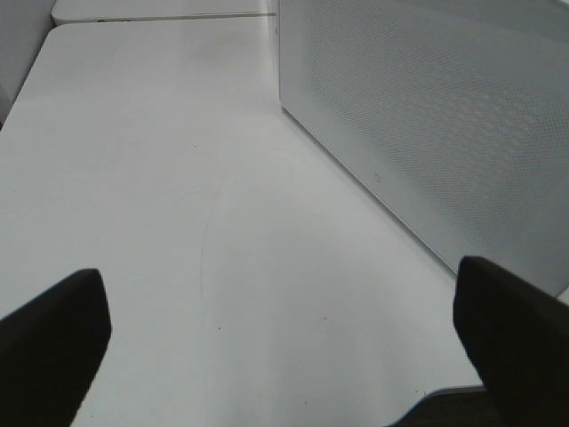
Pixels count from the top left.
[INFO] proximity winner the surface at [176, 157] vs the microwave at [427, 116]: the microwave at [427, 116]
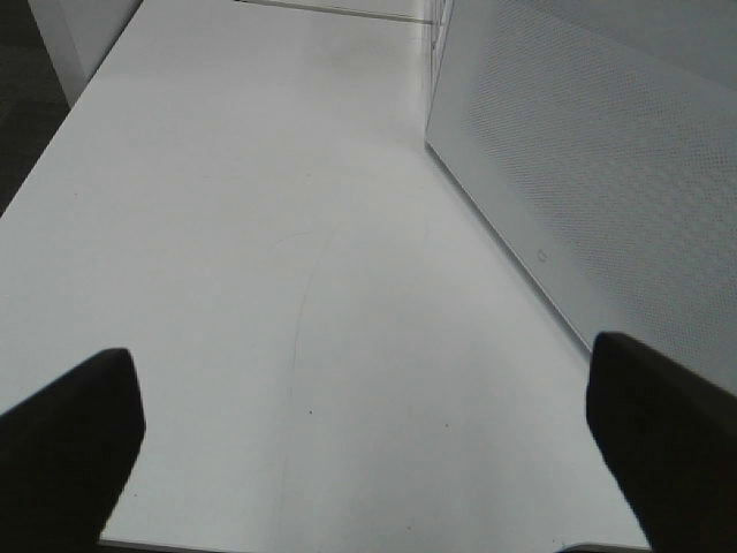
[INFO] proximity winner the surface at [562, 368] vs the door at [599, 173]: the door at [599, 173]
